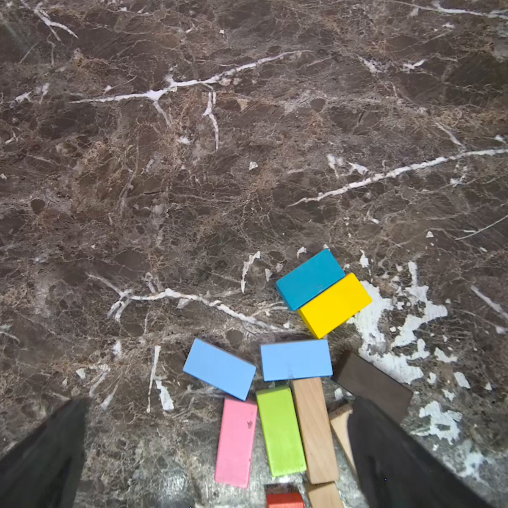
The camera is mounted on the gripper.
What is the longest measurement of the light blue block at 213,365 in millimeters?
=> Looks like 60mm.
depth from camera for the yellow block at 337,304
In millimeters, please.
=> 261mm.
how far the yellow block at 337,304 from the green block at 275,401
In millimeters, please.
=> Approximately 98mm.
Can I get the width of the green block at 275,401 in millimeters?
=> It's about 30mm across.
how long is the yellow block at 337,304
In millimeters, please.
=> About 62mm.
How far away does the light blue block at 213,365 sit from the point where this was shot in millimeters?
=> Looks like 254mm.
